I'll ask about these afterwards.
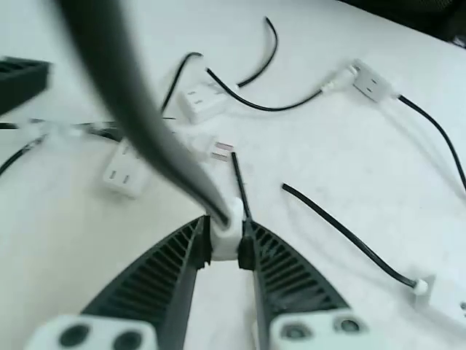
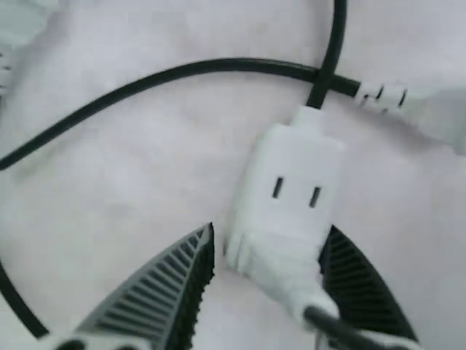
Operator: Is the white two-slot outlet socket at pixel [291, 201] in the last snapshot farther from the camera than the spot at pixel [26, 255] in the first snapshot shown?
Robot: No
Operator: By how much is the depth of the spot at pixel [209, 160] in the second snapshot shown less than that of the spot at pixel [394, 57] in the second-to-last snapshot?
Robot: 223 millimetres
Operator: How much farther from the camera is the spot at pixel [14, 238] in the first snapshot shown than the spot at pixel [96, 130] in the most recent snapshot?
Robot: 114 millimetres
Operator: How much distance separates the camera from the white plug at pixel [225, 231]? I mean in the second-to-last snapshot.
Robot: 119 millimetres
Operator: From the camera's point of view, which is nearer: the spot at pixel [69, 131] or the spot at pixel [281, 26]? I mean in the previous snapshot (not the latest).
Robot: The spot at pixel [69, 131]
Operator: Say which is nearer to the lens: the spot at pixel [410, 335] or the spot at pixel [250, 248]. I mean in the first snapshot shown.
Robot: The spot at pixel [250, 248]
